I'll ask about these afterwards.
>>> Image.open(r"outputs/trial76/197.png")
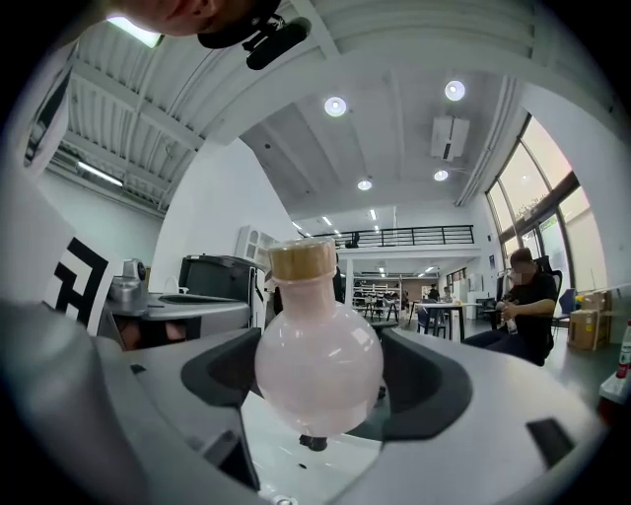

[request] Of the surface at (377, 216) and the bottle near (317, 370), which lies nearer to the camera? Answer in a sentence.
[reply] That's the bottle near (317, 370).
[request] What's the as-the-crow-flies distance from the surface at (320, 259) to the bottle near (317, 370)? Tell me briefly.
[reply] Roughly 0.05 m.
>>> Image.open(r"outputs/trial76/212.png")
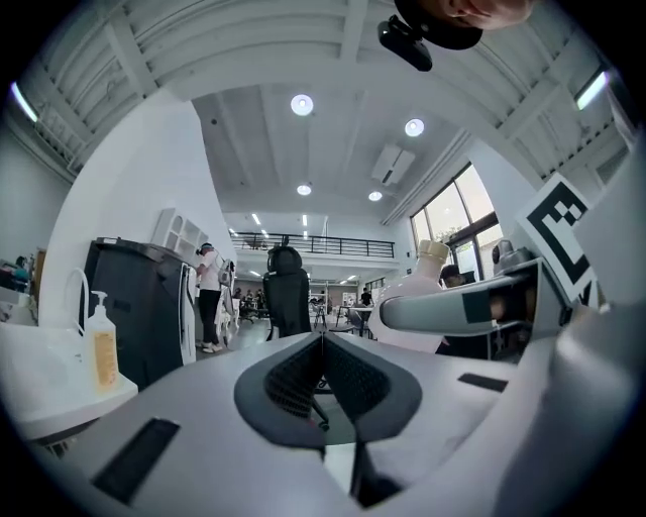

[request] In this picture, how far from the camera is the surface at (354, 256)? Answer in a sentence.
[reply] The depth is 6.06 m.
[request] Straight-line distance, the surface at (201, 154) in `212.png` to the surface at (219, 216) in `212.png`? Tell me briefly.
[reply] Somewhere around 1.36 m.
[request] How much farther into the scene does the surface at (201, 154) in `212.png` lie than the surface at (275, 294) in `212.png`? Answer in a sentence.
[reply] It's 1.02 m deeper.
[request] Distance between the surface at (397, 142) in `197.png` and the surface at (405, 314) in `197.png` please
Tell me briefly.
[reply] About 5.85 m apart.
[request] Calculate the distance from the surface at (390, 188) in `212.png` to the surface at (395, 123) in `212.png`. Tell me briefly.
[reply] Approximately 2.54 m.
